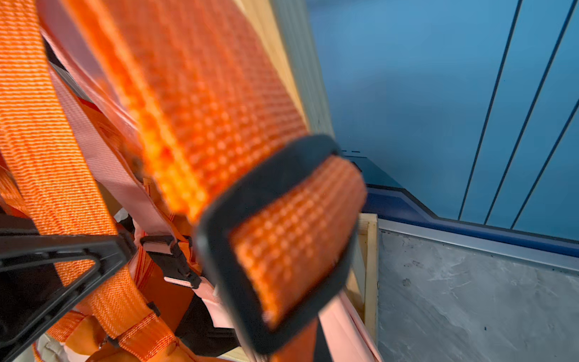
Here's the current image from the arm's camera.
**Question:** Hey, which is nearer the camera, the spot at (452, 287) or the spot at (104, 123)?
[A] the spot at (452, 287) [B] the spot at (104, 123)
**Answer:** B

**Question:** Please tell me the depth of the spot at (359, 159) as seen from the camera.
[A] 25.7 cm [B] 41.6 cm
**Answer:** B

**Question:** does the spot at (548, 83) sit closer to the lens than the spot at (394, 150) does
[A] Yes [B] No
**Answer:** A

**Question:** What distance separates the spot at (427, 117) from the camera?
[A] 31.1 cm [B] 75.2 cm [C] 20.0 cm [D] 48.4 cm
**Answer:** A

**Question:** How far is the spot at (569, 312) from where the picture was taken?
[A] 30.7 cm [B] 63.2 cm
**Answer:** A

